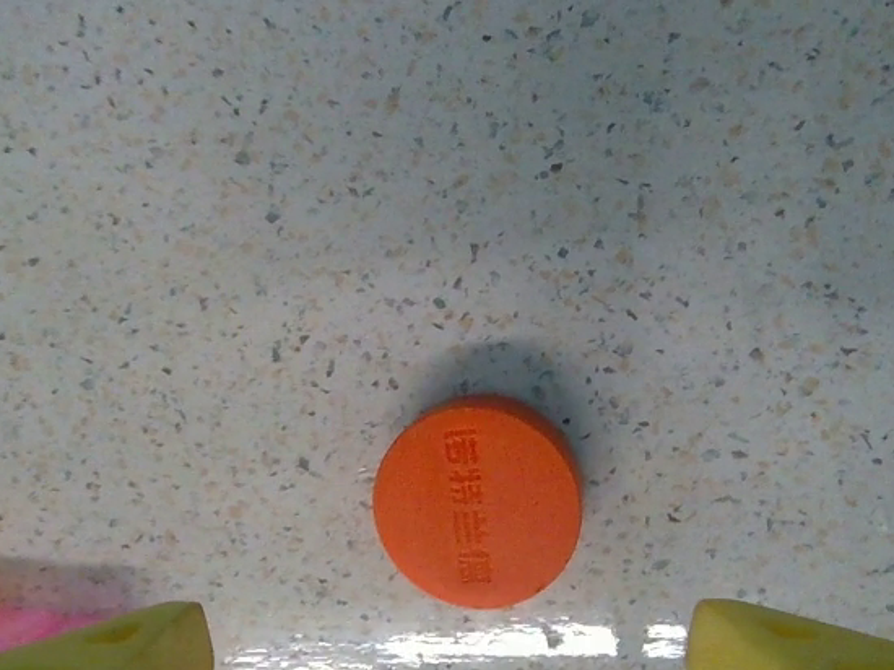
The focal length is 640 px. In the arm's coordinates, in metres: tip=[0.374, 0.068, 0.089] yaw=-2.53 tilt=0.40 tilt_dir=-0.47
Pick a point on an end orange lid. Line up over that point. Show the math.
End orange lid: pixel (477, 487)
Going straight down, the gripper lands at: (494, 516)
Gap right in the image ~ -0.004 m
Gap up in the image ~ 0.006 m
Image right, in the arm's axes = (cos(yaw), sin(yaw)) = (cos(-2.53), sin(-2.53)) = (-0.819, -0.574)
Image up, in the arm's axes = (-sin(yaw), cos(yaw)) = (0.574, -0.819)
Move = gap right * image right + gap up * image up = -0.004 * (-0.819, -0.574) + 0.006 * (0.574, -0.819) = (0.007, -0.003) m
Goal = tip + move = (0.374, 0.068) + (0.007, -0.003) = (0.381, 0.065) m
Distance to move = sqrt(0.007**2 + (-0.003)**2) = 0.008 m
Lined up before the move (within 0.02 m)? 0.008 < 0.02, so yes
